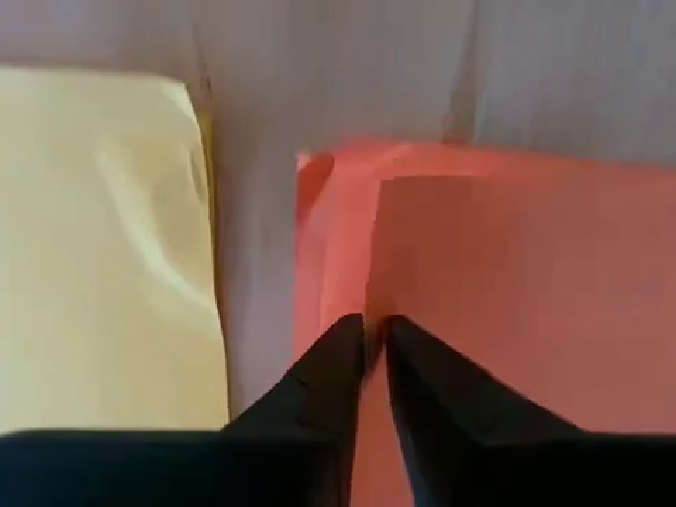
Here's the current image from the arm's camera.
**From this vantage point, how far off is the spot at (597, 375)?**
143 millimeters

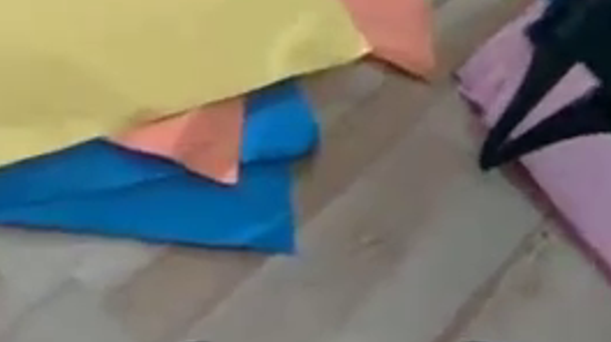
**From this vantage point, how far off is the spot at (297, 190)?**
343 millimeters

